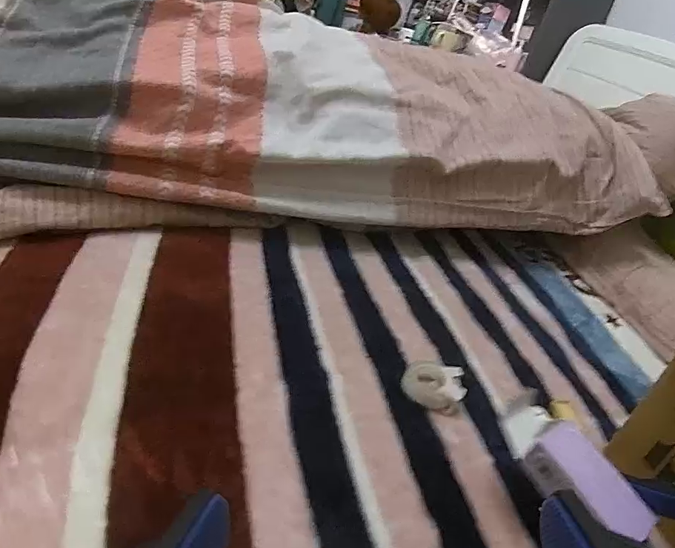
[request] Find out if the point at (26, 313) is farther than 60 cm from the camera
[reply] no
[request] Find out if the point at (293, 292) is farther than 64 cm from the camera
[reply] no
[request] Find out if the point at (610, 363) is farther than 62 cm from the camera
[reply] no
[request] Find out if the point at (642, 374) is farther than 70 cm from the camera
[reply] no
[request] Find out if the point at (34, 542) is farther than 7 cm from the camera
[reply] yes
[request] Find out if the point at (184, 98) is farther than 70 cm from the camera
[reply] no
